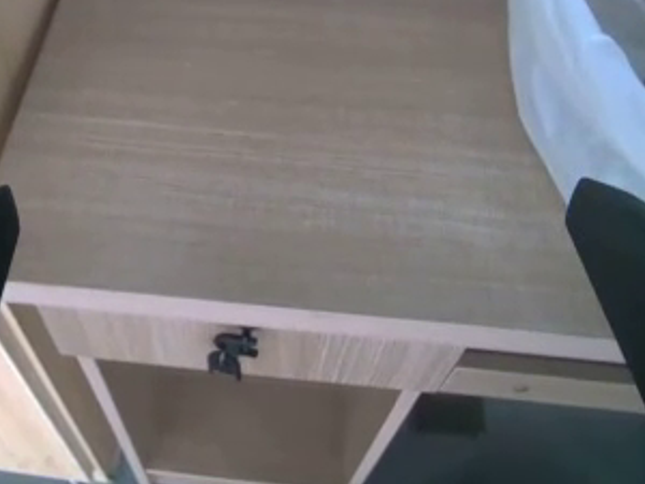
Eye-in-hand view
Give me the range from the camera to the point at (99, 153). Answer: about 17.5 inches
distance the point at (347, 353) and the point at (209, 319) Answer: about 4.7 inches
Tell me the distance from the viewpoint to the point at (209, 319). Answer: about 16.1 inches
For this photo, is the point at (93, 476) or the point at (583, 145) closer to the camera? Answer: the point at (583, 145)
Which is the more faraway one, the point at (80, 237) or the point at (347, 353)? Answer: the point at (347, 353)
